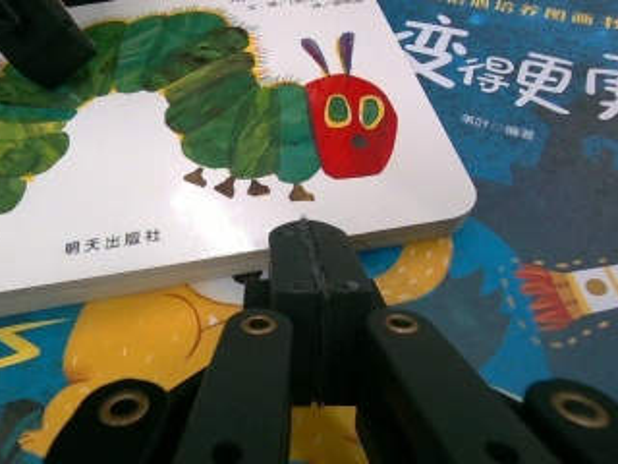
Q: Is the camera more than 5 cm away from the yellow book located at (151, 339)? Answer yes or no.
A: Yes.
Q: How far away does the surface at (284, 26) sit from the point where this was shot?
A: From the lens, the surface at (284, 26) is about 15.2 cm away.
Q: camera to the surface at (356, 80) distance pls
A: The depth of the surface at (356, 80) is 13.0 cm.
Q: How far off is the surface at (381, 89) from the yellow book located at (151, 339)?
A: The yellow book located at (151, 339) and the surface at (381, 89) are 9.6 cm apart.
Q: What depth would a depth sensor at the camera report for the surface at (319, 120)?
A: The range from the camera to the surface at (319, 120) is 11.7 cm.
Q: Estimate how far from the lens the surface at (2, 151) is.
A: In camera coordinates, the surface at (2, 151) has a depth of 11.0 cm.
